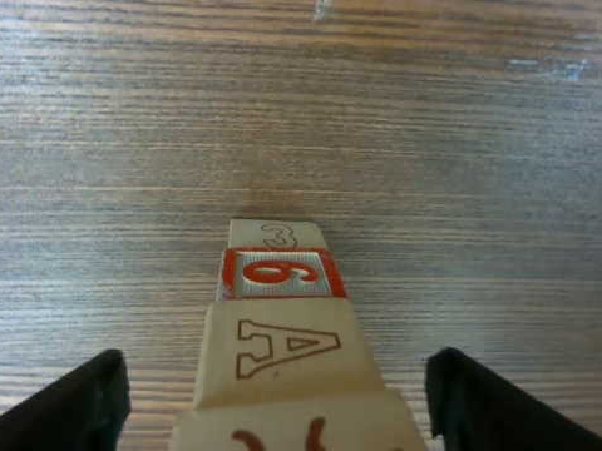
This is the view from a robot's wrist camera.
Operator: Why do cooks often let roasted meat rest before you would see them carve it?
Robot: Resting helps the meat keep more of its juices when it is cut.
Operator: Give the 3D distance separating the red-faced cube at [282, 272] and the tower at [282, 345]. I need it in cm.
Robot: About 2.7 cm, straight-line.
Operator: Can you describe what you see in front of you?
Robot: I see several pale blocks marked with letters and numbers, arranged in what looks like a stack on a brown wood-grained surface. Two dark, blurry gripper fingers show at the bottom corners, one on either side of the blocks.
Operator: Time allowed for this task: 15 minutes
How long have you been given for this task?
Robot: I have been given 15 minutes.
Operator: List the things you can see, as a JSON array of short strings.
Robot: ["letter and number blocks", "wood-grained surface", "black gripper fingers"]
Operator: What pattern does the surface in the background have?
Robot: Streaky horizontal wood grain
